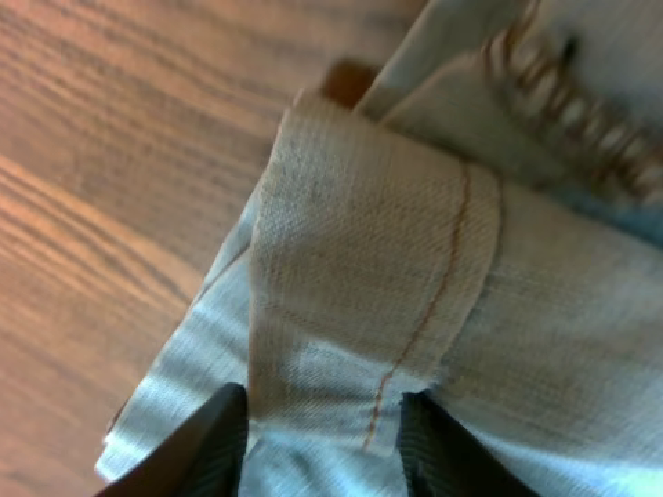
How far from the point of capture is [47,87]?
111 millimetres

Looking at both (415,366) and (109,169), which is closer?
(415,366)

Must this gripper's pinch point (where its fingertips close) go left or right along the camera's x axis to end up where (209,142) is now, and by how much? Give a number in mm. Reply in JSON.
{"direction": "left", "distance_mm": 27}

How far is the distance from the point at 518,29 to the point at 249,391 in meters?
0.09

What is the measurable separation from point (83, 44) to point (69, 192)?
1.60 inches

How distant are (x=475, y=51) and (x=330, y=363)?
0.216 ft

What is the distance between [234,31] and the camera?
0.09m

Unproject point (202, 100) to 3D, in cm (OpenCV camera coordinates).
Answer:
(-2.9, -3.4, 10.1)

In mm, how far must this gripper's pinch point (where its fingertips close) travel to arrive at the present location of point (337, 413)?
6

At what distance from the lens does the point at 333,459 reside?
0.11 meters

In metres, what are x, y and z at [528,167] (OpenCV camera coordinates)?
(0.037, -0.015, 0.084)

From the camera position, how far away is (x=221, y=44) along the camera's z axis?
9.5 cm

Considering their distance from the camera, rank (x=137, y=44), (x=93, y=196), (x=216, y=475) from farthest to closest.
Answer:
(x=93, y=196)
(x=137, y=44)
(x=216, y=475)

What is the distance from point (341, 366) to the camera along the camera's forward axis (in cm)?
9.3

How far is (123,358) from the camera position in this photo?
148 mm

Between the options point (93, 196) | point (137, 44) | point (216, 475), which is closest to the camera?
point (216, 475)

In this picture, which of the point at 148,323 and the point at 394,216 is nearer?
the point at 394,216

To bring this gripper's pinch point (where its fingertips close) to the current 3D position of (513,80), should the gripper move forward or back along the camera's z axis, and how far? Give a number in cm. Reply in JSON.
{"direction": "back", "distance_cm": 1.8}

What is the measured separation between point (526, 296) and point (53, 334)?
151 mm

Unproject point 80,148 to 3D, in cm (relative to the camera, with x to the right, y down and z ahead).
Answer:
(-6.6, -2.6, 11.6)

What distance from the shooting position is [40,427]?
0.18m

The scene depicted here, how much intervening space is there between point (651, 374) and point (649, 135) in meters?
0.05

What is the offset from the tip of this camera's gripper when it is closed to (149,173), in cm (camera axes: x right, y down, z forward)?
(-4.4, -5.3, 1.9)

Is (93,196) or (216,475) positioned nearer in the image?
(216,475)

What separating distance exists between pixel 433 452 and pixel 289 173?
2.09 inches

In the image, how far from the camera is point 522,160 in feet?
0.27

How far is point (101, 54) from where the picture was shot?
0.10m
